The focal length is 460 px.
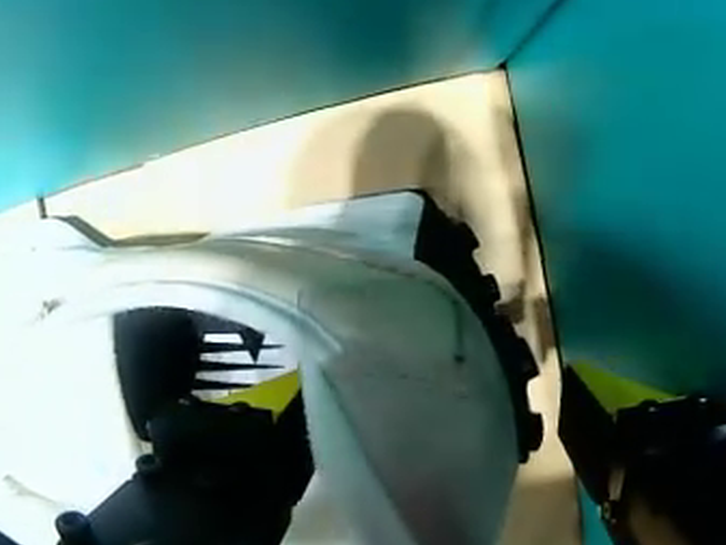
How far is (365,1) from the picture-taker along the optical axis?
7.6 centimetres

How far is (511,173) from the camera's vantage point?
154mm

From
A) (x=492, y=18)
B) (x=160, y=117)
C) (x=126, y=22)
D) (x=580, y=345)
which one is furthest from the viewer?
(x=580, y=345)

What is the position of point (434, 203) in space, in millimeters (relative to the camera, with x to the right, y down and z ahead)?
(25, -24, 157)

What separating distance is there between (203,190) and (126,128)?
0.05 m

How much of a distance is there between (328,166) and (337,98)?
0.083 ft

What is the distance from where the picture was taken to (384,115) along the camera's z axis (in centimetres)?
15.4

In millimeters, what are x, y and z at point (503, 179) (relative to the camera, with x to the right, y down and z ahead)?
(50, -33, 155)

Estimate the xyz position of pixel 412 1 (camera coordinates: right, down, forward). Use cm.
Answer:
(0.8, -5.4, 8.0)

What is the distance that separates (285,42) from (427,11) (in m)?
0.03

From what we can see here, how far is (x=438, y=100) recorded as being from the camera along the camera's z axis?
0.494 ft

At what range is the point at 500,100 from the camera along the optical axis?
14.9 centimetres

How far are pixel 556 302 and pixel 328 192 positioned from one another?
3.67 inches

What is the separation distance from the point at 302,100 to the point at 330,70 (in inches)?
0.98

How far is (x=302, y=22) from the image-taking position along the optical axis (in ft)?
0.27

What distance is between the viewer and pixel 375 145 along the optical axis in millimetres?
156

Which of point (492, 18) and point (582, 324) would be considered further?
point (582, 324)

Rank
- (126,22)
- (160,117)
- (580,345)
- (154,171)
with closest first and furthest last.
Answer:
(126,22)
(160,117)
(580,345)
(154,171)

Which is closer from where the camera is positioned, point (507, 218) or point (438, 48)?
point (438, 48)

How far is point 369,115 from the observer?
154 millimetres

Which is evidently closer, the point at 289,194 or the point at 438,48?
the point at 438,48

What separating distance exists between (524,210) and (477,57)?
0.06 meters

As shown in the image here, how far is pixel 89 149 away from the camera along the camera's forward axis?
0.13m
